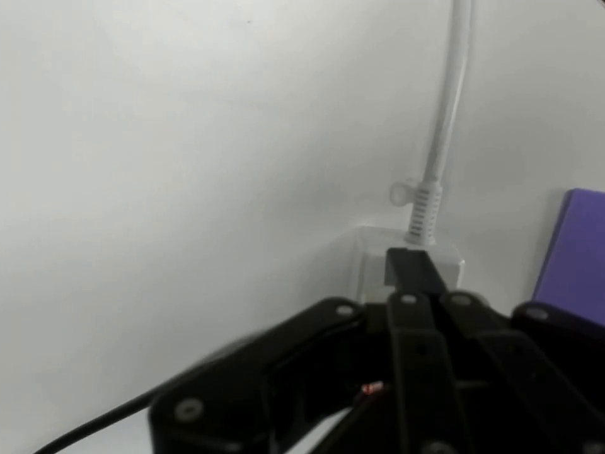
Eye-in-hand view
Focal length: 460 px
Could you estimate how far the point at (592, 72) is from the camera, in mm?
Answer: ~219 mm
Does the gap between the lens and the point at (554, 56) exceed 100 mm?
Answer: yes
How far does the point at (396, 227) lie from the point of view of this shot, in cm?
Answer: ~24.2 cm
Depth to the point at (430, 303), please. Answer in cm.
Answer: ~12.6 cm
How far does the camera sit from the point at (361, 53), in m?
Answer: ~0.220 m
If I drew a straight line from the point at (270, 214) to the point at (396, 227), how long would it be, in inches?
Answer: ~2.6 in
